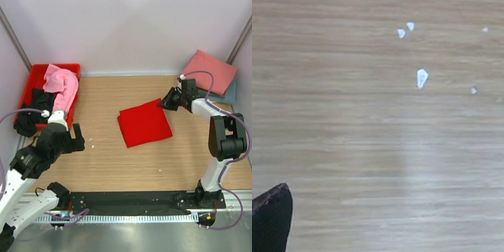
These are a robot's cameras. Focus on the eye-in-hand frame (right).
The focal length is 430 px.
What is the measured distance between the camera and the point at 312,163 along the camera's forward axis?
0.36 meters

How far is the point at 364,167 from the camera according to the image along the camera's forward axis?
360 millimetres

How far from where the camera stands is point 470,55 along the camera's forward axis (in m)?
0.37

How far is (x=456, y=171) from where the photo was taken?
0.36 meters

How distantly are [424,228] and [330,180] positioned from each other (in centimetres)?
8.9

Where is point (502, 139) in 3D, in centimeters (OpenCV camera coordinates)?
(10.9, 1.2, 36.8)

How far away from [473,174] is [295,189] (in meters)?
0.15

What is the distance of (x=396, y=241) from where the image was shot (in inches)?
14.15

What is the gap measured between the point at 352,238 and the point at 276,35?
17.6 centimetres

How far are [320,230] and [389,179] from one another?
0.07 m

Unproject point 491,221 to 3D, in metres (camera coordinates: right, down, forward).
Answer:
(0.099, 0.084, 0.365)

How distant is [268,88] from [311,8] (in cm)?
7.4

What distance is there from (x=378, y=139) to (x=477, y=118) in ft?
0.28

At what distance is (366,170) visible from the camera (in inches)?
14.17

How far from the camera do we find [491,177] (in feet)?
1.20

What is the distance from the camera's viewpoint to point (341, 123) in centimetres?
36.0

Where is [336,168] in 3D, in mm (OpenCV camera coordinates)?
(-33, 35, 359)

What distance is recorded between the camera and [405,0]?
36.7 cm
